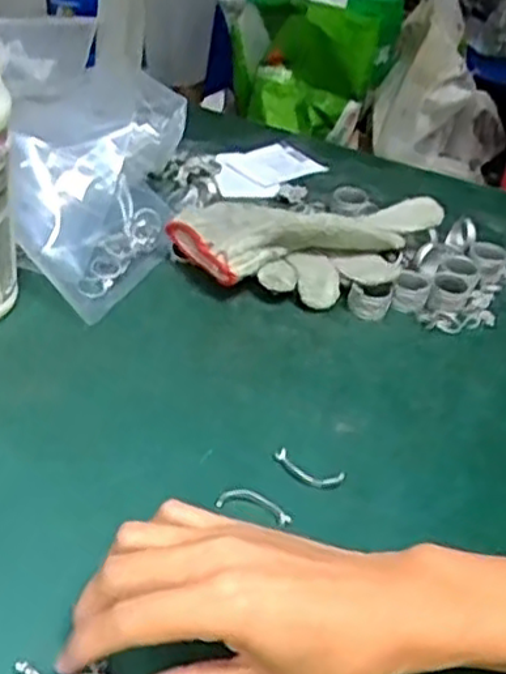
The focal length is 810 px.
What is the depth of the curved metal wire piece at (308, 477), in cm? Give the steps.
Opposite edges: (273, 456), (341, 484)
Physical size ≈ 3.9 cm
Size in the image = √((341 − 273)² + (484 − 456)²) = 74 px
Depth = focal length × physical size ÷ size in the image = 810 × 3.9 ÷ 74 = 42.7 cm
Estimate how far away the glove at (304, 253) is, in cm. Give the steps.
Opposite edges: (166, 231), (442, 222)
Physical size ≈ 19.3 cm
Size in the image = √((442 − 166)² + (231 − 222)²) = 276 px
Depth = focal length × physical size ÷ size in the image = 810 × 19.3 ÷ 276 = 56.6 cm
